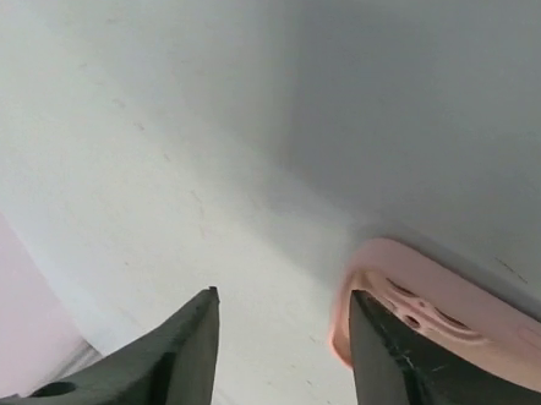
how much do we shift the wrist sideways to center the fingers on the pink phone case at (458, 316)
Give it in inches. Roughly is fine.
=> 2 inches to the right
